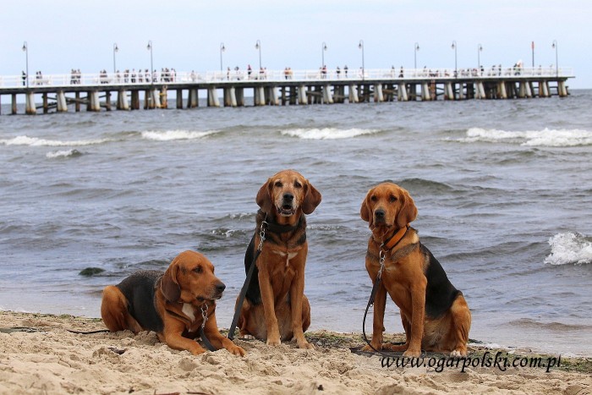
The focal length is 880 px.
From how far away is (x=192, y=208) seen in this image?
1562cm

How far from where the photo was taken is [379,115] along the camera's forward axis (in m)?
45.6

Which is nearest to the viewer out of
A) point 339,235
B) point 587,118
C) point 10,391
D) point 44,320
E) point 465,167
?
point 10,391

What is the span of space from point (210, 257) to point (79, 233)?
2.98 meters

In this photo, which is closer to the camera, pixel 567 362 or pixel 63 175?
pixel 567 362

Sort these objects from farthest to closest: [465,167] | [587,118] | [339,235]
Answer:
[587,118], [465,167], [339,235]

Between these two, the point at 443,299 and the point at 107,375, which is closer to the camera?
the point at 107,375

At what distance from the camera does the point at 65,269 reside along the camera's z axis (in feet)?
35.6

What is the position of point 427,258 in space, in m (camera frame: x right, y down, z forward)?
(0.91, 0.42, 6.07)

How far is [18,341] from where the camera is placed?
18.4 ft

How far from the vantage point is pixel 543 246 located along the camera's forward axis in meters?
10.9

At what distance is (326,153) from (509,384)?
66.7ft

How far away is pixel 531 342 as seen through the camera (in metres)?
6.89

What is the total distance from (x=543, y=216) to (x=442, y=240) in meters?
2.28

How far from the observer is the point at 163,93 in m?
63.4

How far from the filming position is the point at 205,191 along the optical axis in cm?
1780

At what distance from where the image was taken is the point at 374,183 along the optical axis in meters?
17.7

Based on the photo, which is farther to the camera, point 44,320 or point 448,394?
point 44,320

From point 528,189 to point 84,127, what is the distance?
31.2 metres

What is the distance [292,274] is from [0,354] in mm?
2174

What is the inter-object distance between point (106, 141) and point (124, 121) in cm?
1295

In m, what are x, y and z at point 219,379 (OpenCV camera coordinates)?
(-0.40, 0.96, 4.64)

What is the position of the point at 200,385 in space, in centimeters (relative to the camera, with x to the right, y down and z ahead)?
(-48, 94, 441)
